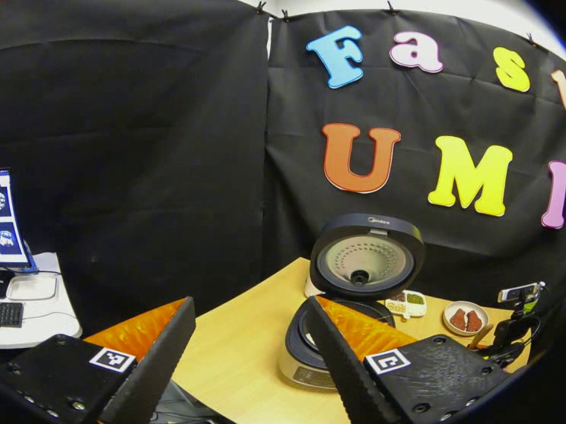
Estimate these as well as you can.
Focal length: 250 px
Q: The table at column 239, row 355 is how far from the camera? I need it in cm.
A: 47.3 cm
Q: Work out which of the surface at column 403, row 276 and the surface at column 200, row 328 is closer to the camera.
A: the surface at column 403, row 276
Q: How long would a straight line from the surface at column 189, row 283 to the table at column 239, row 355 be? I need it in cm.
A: 61.7 cm
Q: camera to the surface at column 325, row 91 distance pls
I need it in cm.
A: 91.9 cm
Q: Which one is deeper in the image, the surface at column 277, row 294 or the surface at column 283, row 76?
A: the surface at column 283, row 76
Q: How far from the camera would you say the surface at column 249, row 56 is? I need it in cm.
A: 86.1 cm
